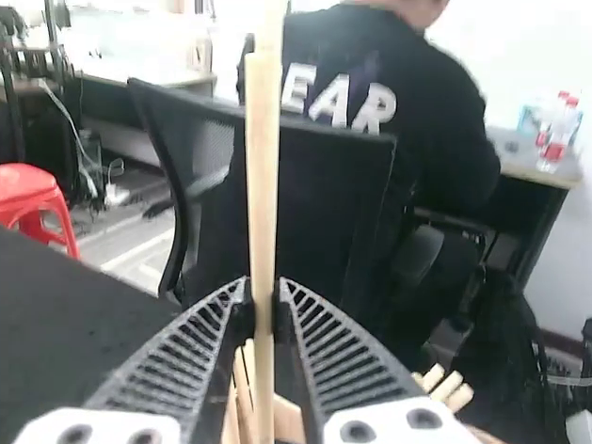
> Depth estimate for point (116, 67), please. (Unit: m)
1.874 m or so.
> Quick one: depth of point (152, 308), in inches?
Point (152, 308) sits about 18.6 in away.
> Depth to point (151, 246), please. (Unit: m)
1.718 m, roughly.
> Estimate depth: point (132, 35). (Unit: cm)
Roughly 197.3 cm.
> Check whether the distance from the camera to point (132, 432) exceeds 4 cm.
Yep.
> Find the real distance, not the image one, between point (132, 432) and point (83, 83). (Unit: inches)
About 87.9 in.
